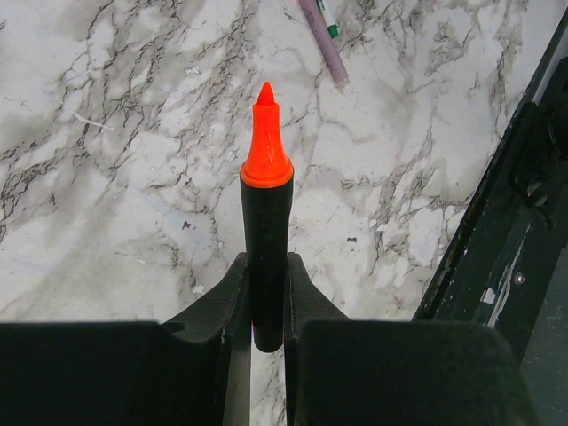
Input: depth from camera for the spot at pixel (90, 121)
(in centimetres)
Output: 23.1 cm
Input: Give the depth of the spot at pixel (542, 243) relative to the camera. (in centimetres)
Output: 38.4 cm
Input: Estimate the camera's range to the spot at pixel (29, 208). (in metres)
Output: 0.215 m
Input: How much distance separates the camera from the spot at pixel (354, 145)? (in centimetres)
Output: 30.6 cm
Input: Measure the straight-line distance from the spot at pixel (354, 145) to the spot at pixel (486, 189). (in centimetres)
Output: 16.4 cm
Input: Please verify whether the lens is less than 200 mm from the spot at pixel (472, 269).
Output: nope
